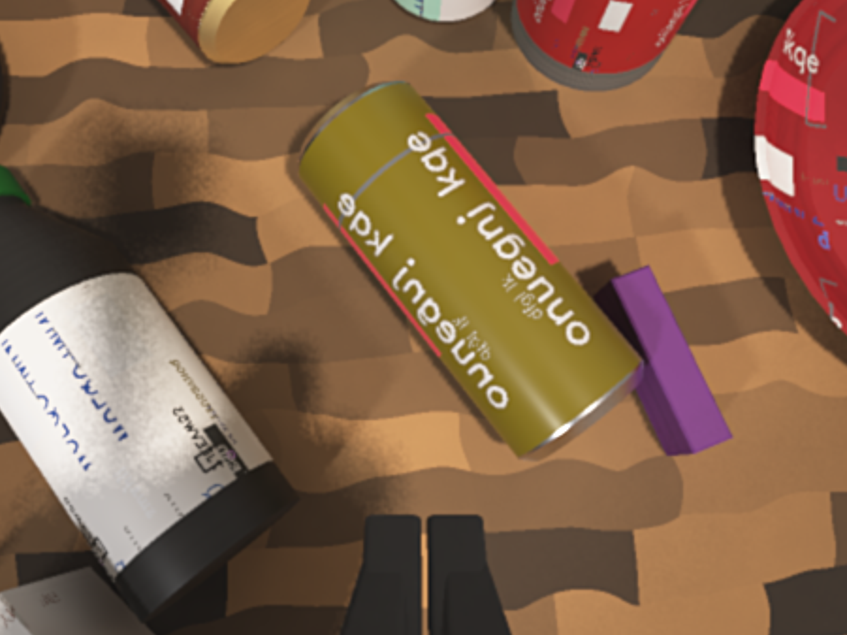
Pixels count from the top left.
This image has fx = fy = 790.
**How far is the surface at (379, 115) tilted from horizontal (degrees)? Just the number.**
8

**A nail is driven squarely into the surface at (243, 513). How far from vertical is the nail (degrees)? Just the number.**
35

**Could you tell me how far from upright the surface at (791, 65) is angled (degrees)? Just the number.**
52

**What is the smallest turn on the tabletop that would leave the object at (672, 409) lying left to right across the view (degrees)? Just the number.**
68

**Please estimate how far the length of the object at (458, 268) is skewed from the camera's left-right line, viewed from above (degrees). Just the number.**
52

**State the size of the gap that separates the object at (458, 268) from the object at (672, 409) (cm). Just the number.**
0.3

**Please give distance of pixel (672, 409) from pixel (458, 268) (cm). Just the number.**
8.8

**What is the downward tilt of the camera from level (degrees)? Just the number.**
79

